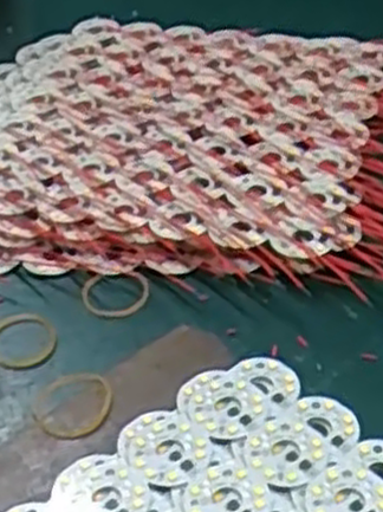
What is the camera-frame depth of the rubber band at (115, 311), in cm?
43.0
